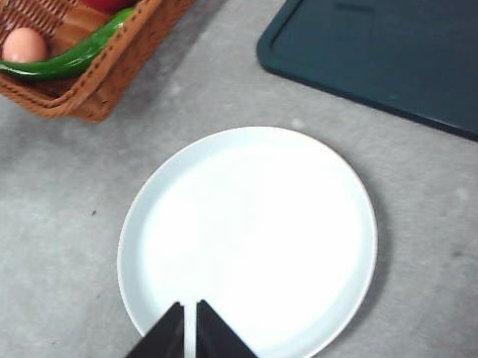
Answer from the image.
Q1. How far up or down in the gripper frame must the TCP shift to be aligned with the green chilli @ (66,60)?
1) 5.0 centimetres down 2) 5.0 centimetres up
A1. 2

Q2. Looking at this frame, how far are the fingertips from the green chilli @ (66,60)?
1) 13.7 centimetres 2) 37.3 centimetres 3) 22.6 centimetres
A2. 2

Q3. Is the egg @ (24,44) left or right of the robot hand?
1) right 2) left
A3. 2

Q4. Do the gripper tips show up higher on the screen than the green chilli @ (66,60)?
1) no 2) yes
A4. 1

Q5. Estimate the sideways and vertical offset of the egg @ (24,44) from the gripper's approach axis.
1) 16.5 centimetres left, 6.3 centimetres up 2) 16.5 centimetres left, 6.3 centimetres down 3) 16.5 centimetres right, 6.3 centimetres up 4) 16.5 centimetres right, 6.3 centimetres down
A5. 1

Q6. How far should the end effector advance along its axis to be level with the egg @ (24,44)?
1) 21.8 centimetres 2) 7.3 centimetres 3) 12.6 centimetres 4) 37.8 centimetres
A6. 4

